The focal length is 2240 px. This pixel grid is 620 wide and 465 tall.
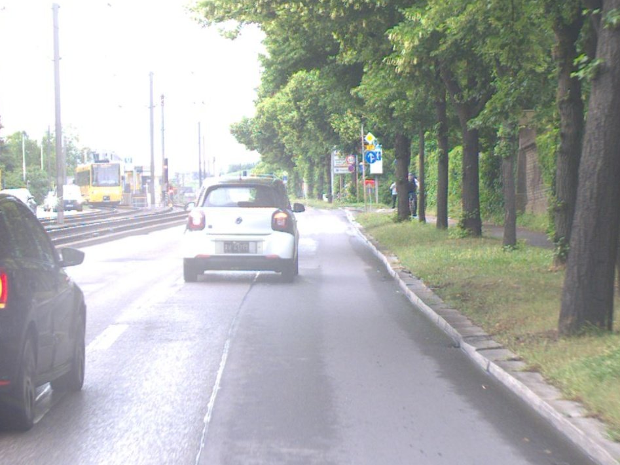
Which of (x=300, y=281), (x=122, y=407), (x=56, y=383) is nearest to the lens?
(x=56, y=383)

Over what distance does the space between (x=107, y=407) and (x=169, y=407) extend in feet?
1.35

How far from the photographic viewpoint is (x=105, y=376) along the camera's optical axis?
55.8 ft

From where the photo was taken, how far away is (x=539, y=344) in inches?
727

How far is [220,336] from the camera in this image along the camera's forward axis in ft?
68.8

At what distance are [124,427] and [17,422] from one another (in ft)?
4.50

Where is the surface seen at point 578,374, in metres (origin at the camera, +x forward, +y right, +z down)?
(15.73, 1.88, 0.99)

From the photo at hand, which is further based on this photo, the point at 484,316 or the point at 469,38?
the point at 469,38

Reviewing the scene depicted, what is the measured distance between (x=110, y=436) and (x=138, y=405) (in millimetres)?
1965

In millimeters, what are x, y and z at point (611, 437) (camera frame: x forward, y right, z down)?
(12793, 1711, 1155)

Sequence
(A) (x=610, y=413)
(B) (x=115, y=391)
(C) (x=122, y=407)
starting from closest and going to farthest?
1. (A) (x=610, y=413)
2. (C) (x=122, y=407)
3. (B) (x=115, y=391)

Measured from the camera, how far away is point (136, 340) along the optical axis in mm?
20526

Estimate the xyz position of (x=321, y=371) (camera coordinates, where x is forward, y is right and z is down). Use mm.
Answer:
(17857, 90, 1097)

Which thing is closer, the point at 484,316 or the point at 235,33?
the point at 484,316

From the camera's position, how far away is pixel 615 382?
585 inches

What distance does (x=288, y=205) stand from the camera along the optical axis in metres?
31.8

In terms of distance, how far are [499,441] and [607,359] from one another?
2849 millimetres

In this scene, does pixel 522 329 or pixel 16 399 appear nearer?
pixel 16 399

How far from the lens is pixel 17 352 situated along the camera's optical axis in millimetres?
12114

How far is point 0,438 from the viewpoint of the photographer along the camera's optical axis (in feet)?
40.3

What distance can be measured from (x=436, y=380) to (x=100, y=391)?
267 centimetres

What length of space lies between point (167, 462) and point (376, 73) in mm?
55113

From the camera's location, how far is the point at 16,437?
12.2m
